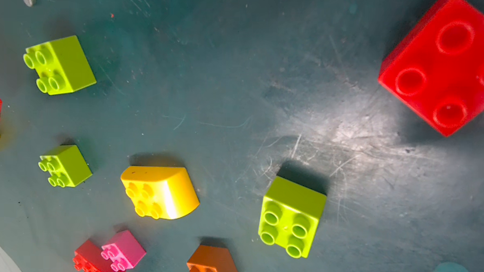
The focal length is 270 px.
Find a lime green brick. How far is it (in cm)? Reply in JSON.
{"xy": [294, 205], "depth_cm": 14.7}
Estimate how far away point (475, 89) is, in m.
0.088
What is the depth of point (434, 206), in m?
0.128
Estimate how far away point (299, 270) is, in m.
0.191
